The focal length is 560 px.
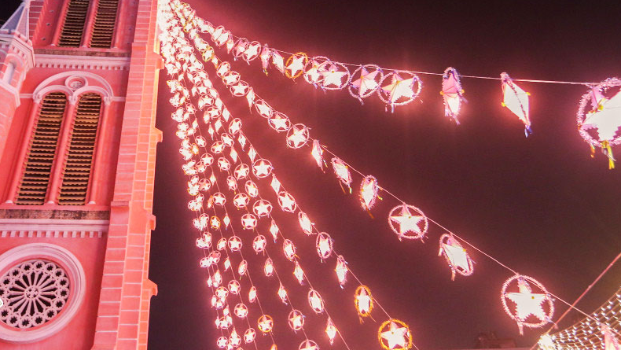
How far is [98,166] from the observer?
15.5 meters

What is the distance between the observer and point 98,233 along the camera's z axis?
1416 cm

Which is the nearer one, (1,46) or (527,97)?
(527,97)

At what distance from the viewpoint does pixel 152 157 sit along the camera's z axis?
58.2ft

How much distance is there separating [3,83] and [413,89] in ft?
43.2

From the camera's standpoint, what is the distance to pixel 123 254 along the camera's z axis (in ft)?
44.6

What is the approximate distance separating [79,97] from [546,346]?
14.3 meters

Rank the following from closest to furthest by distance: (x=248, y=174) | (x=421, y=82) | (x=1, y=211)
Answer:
(x=421, y=82)
(x=248, y=174)
(x=1, y=211)

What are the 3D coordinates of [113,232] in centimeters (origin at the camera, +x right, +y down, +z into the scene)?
(-505, 147, 1392)

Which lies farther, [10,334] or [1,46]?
[1,46]

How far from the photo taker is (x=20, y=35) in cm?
1624

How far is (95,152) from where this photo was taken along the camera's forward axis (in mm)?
15806

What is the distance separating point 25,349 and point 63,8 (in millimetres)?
12661

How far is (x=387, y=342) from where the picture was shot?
8372 millimetres

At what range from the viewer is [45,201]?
14513 mm

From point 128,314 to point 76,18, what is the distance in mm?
11718

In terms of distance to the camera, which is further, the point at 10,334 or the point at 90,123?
the point at 90,123

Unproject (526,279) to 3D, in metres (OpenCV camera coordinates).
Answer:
(2.43, 1.18, 6.70)

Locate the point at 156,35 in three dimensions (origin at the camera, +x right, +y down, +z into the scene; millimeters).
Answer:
(-5496, -4974, 19201)

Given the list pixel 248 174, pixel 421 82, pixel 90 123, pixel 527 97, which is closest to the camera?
pixel 527 97

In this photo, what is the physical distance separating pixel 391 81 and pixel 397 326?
3548mm

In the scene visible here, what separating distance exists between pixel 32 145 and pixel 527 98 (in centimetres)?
1419

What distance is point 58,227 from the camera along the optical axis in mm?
13970
